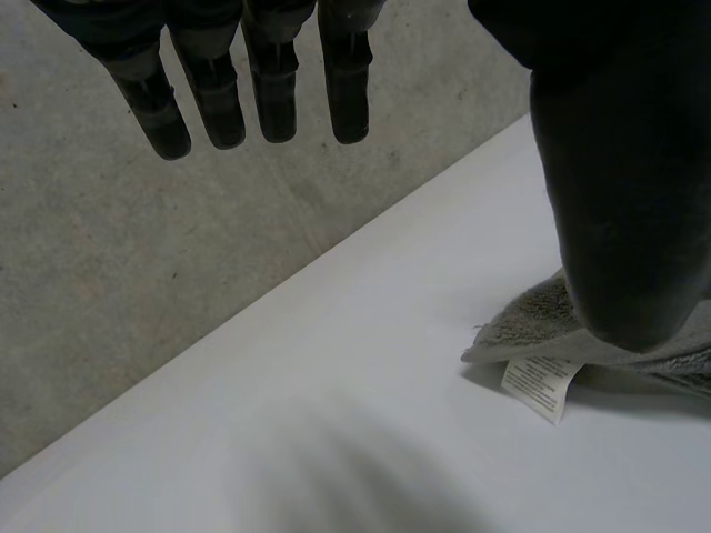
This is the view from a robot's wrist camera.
Find the distance between pixel (151, 475) and the camera. In cm, please.
37.8
Depth of the small white label at (539, 386) from the viewer in cm?
24.1
Let me know the depth of pixel (461, 518). In cm, please.
20.9
